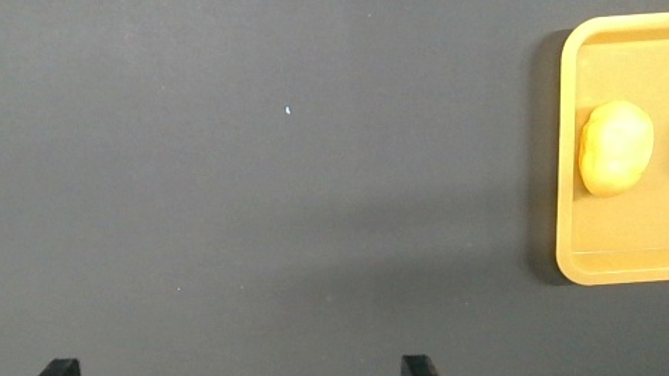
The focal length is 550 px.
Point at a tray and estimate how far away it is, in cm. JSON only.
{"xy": [659, 61], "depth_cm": 52.5}
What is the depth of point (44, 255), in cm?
56.4
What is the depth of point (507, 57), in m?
0.529
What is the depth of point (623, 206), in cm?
55.0
